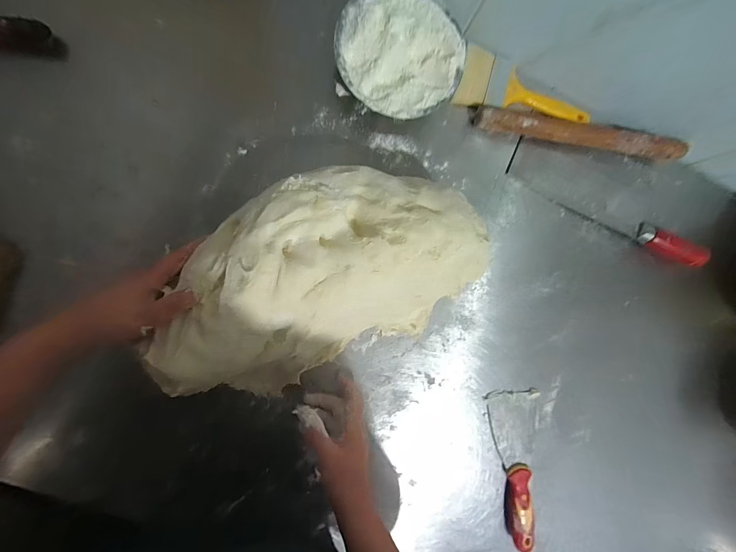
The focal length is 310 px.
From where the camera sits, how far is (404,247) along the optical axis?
0.28 meters

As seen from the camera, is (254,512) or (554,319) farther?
(554,319)

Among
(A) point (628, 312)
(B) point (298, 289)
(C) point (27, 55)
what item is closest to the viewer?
(B) point (298, 289)

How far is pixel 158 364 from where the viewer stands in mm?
272

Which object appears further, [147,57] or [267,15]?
[267,15]

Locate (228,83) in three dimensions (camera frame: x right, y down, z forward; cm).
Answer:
(-21.1, -29.1, 46.6)

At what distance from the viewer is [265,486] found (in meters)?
0.38

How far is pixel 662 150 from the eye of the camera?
1.393ft

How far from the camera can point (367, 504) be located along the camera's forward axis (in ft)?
1.01

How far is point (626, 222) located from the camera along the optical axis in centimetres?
43.4

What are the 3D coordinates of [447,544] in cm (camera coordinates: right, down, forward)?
(11.0, 37.3, 43.1)

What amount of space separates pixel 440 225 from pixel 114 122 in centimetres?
40.9

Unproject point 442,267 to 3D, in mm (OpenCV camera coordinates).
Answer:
(74, -9, 308)

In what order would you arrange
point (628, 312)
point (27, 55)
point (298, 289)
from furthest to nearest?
point (628, 312) → point (27, 55) → point (298, 289)

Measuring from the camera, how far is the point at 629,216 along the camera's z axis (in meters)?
0.44

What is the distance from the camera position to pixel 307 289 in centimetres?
27.7

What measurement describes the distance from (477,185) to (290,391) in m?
0.36

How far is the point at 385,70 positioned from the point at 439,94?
0.230 feet

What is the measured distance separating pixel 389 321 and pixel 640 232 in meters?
0.38

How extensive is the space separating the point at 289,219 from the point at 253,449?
0.30 meters

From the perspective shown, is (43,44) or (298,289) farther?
(43,44)

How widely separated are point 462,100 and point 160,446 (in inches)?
22.98

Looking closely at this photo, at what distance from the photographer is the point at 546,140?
413 millimetres
